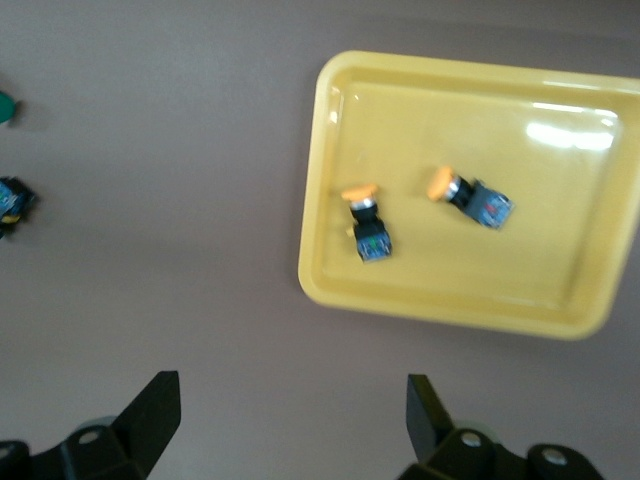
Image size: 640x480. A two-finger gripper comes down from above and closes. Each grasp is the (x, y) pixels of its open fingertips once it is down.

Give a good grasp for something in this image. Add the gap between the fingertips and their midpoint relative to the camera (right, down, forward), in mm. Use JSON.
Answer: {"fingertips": [[343, 227], [391, 214]], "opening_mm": 55, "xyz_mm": [50, -23, 429]}

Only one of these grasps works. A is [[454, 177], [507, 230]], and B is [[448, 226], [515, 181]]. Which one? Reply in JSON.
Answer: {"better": "B", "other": "finger_hits_object"}

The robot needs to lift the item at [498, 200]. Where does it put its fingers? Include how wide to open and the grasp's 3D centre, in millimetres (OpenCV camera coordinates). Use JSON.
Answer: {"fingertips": [[453, 219], [480, 171]], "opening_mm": 57, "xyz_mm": [154, -49, 412]}

